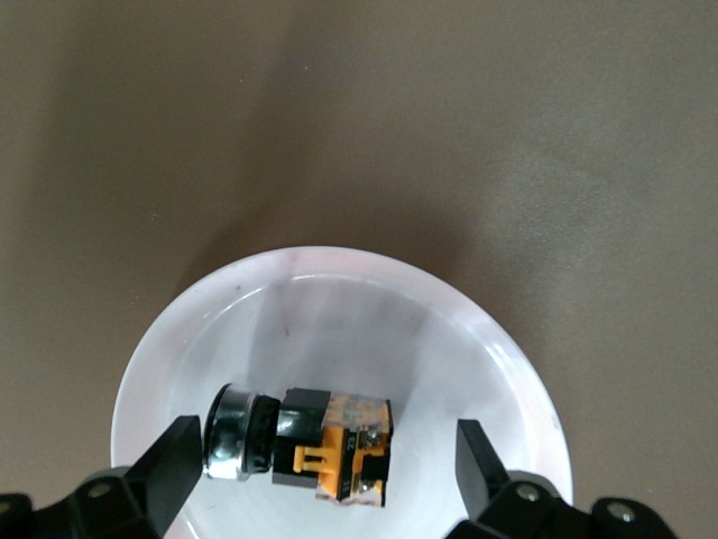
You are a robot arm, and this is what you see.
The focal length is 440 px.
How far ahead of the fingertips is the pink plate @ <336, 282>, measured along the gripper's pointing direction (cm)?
1.9 cm
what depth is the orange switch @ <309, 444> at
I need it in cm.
14.9 cm
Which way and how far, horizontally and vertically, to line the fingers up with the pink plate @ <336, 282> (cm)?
Right: 0.1 cm, up: 5.3 cm
